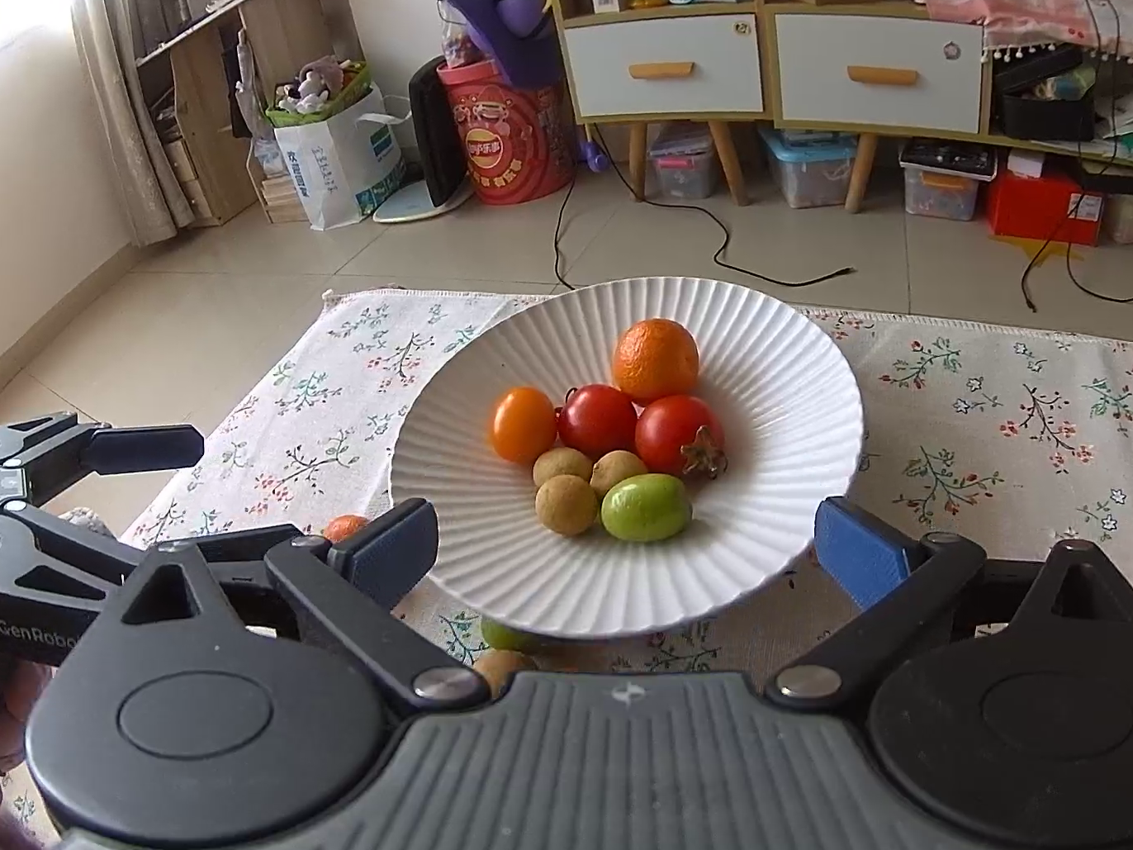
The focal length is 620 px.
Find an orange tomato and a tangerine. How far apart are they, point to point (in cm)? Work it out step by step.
Orange tomato: pixel (523, 431), depth ≈ 26.8 cm
Tangerine: pixel (656, 356), depth ≈ 27.4 cm
Difference across the image ≈ 6.7 cm
Depth difference = 27.4 - 26.8 = 0.6 cm
Straight-line distance = √(difference across the image² + depth difference²) = √(6.7² + 0.6²) = 6.7 cm
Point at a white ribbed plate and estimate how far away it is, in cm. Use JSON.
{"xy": [779, 386], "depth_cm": 27.4}
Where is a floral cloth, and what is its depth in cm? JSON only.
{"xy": [1013, 439], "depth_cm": 25.9}
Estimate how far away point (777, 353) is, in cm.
28.5
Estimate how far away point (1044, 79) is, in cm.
74.9
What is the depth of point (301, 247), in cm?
144.1
